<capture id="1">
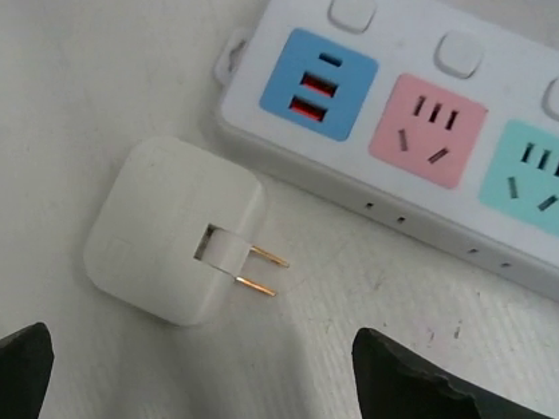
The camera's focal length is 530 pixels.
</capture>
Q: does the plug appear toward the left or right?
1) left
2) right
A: 1
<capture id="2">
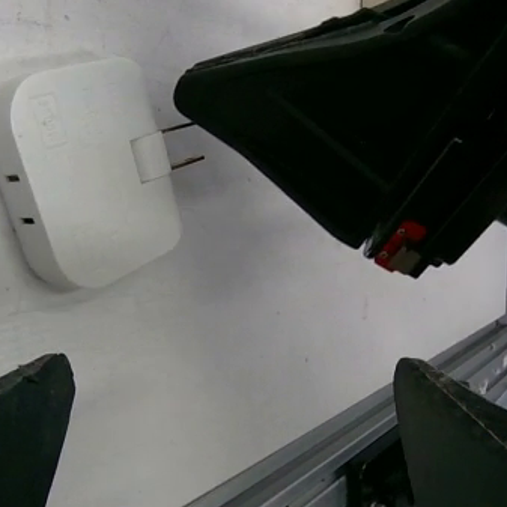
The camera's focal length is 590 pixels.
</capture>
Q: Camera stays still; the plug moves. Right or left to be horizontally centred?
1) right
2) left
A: 1
